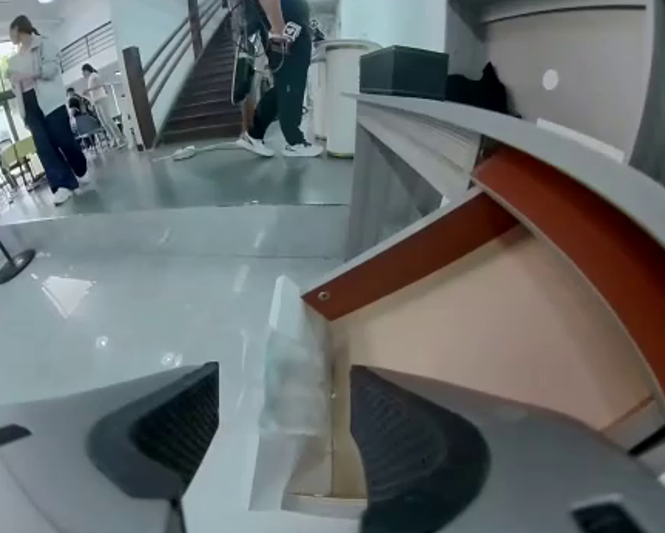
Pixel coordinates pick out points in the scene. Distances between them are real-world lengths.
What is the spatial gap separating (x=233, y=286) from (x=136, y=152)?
109.42 inches

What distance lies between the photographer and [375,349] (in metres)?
0.230

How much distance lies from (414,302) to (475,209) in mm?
102

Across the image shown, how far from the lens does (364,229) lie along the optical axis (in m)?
0.965

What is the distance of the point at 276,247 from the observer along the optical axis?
3.683 feet

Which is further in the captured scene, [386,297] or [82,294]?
[82,294]

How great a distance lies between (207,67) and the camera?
2.821 meters

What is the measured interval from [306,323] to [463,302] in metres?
0.149

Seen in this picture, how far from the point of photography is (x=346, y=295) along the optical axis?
24.7 centimetres

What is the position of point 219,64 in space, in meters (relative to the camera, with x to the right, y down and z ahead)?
(-1.759, -3.463, 2.836)

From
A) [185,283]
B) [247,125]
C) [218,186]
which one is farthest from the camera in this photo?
[247,125]

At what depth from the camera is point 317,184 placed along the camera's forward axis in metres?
1.177

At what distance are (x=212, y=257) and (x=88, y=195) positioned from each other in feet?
3.970

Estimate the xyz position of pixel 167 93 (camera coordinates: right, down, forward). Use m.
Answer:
(-2.313, -2.570, 2.347)

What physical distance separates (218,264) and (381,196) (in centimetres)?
83.8

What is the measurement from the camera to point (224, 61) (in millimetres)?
2867

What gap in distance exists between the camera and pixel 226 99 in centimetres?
252.0

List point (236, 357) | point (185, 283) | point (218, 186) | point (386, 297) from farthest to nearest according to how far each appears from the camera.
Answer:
1. point (218, 186)
2. point (185, 283)
3. point (236, 357)
4. point (386, 297)

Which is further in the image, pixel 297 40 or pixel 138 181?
pixel 138 181

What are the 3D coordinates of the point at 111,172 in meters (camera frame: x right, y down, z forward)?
(-2.063, -0.904, 1.498)

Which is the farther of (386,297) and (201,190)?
(201,190)

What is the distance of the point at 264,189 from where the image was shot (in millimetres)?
1101

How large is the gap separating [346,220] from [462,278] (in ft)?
2.842
